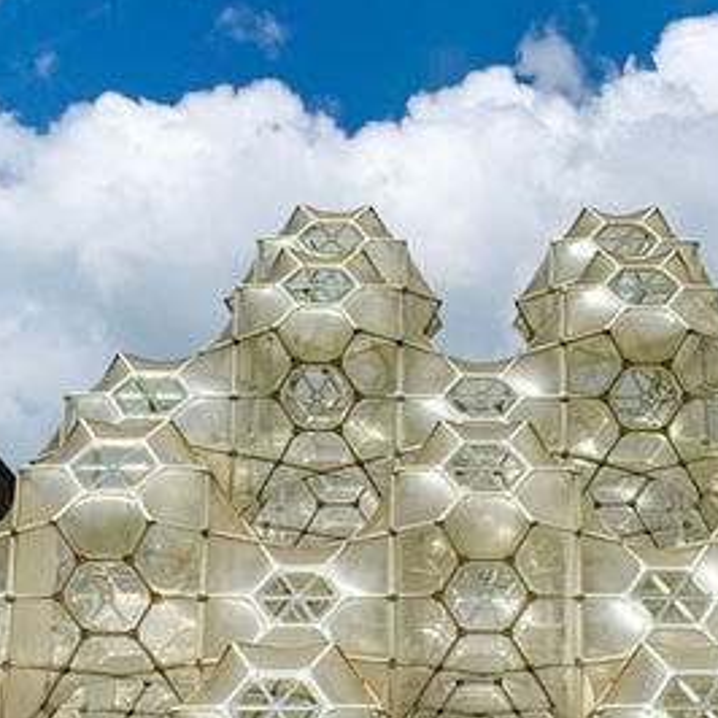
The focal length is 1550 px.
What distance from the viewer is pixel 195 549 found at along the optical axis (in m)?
18.4

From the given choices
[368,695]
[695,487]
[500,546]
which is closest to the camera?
[368,695]

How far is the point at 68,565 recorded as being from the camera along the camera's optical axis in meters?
18.3

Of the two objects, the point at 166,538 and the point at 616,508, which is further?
the point at 616,508

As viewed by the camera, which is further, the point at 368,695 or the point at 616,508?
the point at 616,508

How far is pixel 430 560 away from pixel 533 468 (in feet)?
5.40

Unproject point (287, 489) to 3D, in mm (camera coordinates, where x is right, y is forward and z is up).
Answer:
(-1009, 22151, -1866)

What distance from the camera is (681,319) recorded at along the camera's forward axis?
69.3 feet

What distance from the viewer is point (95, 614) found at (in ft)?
61.2

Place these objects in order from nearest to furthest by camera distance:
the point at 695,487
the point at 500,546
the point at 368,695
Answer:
1. the point at 368,695
2. the point at 500,546
3. the point at 695,487

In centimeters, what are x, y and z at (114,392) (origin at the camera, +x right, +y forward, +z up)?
(-334, 2179, -49)

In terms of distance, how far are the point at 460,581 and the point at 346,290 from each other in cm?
502

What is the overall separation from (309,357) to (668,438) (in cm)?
510

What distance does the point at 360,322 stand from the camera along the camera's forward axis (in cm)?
2160

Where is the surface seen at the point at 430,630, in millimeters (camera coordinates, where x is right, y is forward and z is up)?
(842, 18228, -3213)

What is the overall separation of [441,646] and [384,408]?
13.9 ft

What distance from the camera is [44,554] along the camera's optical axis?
728 inches

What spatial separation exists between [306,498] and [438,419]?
8.39ft

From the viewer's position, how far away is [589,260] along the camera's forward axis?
72.4ft

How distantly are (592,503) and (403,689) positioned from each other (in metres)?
4.91

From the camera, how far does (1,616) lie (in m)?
18.4

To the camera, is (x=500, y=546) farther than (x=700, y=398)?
No

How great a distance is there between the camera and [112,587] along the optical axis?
733 inches
